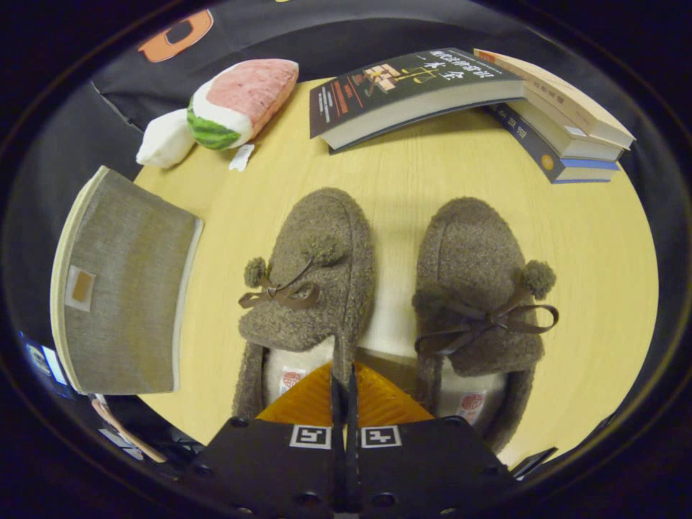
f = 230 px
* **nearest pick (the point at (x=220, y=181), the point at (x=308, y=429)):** the point at (x=308, y=429)
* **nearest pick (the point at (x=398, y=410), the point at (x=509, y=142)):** the point at (x=398, y=410)
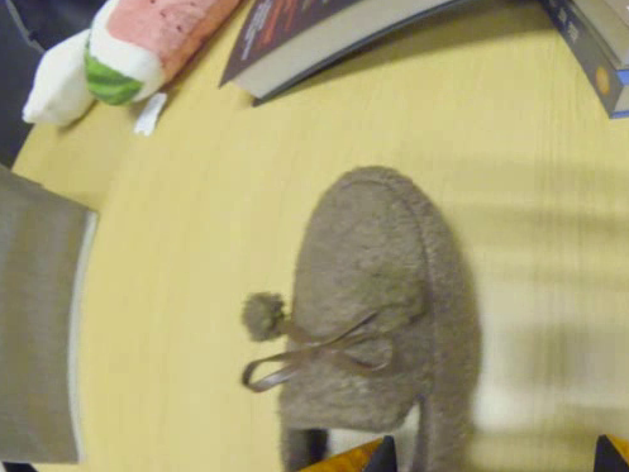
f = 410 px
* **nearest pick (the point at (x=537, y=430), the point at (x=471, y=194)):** the point at (x=537, y=430)
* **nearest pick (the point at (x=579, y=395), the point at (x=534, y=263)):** the point at (x=579, y=395)
